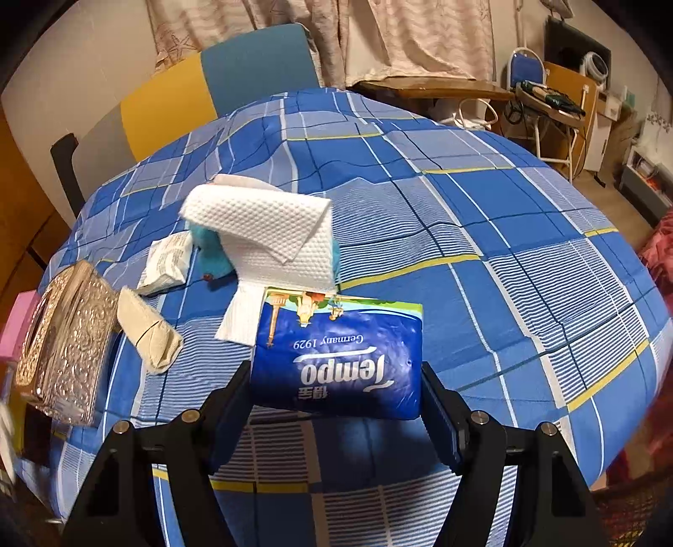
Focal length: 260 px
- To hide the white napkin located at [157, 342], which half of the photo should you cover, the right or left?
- Left.
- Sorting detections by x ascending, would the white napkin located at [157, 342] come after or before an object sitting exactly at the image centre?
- Before.
